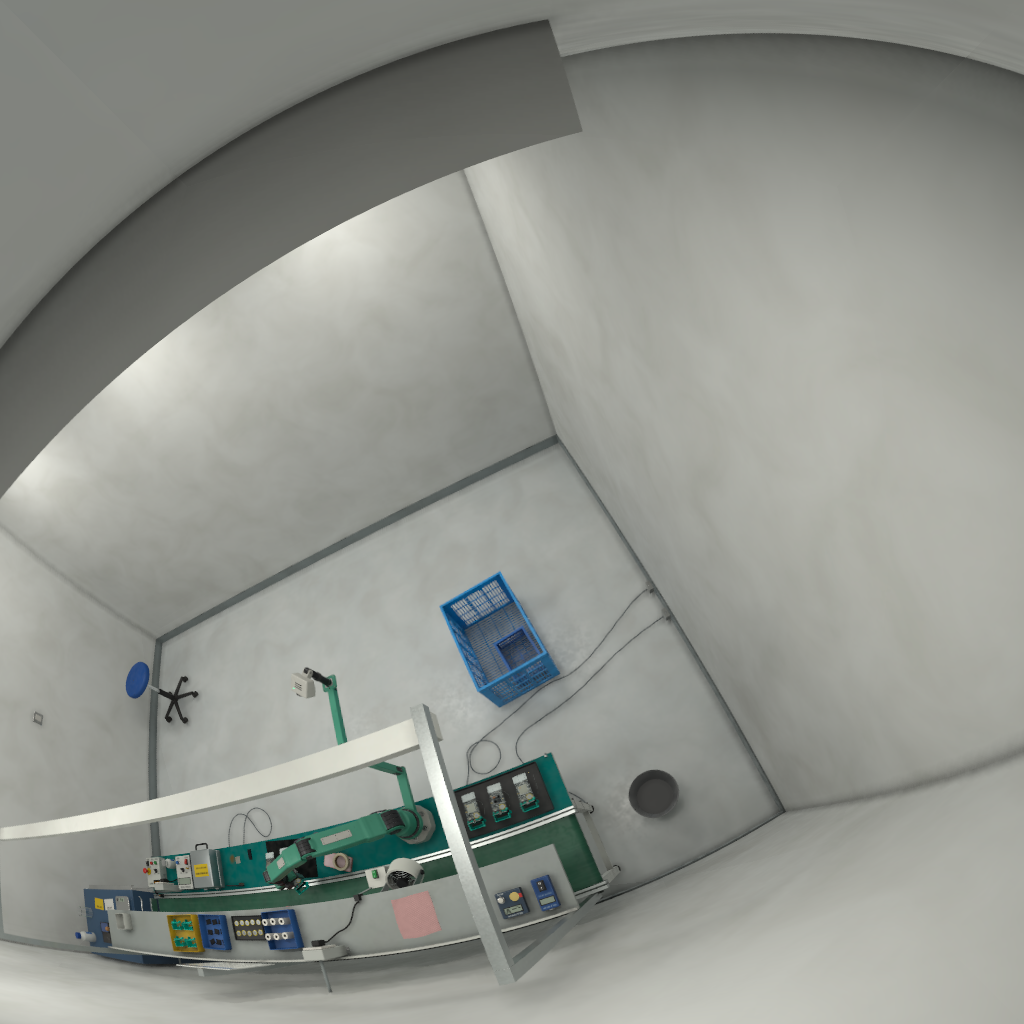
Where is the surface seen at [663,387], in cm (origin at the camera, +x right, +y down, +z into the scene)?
(45.4, -37.3, 136.1)

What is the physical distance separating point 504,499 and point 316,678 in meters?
2.284

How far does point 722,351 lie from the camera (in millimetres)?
945

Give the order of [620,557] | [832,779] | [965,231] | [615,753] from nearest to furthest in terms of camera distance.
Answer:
1. [965,231]
2. [832,779]
3. [615,753]
4. [620,557]

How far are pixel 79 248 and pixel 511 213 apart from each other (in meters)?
2.182

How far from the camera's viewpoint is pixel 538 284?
2092 millimetres

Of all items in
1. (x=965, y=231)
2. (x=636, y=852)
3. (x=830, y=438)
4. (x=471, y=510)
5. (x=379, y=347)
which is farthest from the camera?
(x=471, y=510)

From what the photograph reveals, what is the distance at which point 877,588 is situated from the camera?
72.7 cm

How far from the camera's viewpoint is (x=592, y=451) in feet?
9.184

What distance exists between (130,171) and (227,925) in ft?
7.674

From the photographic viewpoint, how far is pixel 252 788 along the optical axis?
0.895 metres

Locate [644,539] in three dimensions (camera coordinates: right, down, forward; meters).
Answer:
(0.716, 0.149, 2.533)

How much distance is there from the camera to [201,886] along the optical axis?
156.2 cm

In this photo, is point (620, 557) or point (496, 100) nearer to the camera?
point (496, 100)

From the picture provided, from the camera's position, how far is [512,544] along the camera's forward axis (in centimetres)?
337.9

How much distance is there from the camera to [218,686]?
3.363 meters

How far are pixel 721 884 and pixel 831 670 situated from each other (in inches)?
27.88

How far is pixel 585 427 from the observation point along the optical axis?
2673 millimetres

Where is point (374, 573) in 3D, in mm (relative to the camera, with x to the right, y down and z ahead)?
(-1063, 475, 3598)

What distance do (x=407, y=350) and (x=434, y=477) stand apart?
1.108 meters

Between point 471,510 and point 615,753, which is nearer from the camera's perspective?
point 615,753

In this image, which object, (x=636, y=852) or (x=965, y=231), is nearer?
(x=965, y=231)

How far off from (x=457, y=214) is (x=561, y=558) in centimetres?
225.5
